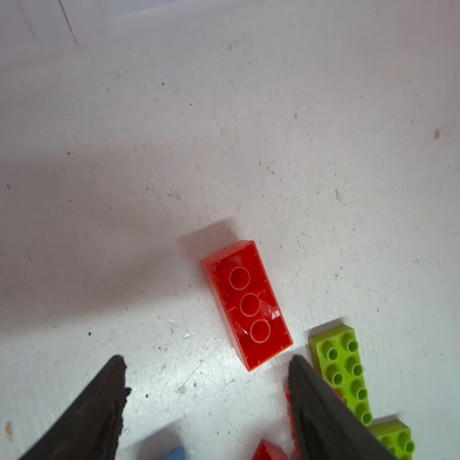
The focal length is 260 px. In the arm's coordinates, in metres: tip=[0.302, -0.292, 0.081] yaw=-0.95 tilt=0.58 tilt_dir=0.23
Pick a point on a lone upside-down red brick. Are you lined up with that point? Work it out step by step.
Lone upside-down red brick: at (247, 305)
Spot straight below the gripper: (176, 319)
Gap right in the picture ≈ 0.038 m
Gap up in the picture ≈ 0.011 m
Picture right, in the arm's axes = (cos(yaw), sin(yaw)) = (cos(-0.95), sin(-0.95)) = (0.582, -0.813)
Picture up, in the arm's axes = (-sin(yaw), cos(yaw)) = (0.813, 0.582)
Move = gap right × picture right + gap up × picture up = 0.038 × (0.582, -0.813) + 0.011 × (0.813, 0.582) = (0.031, -0.024) m
New position = tip + move = (0.302, -0.292) + (0.031, -0.024) = (0.333, -0.316) m
Length of the move = √(0.031² + (-0.024)²) = 0.039 m
Lined up (within 0.02 m)? 0.039 ≥ 0.02, so no
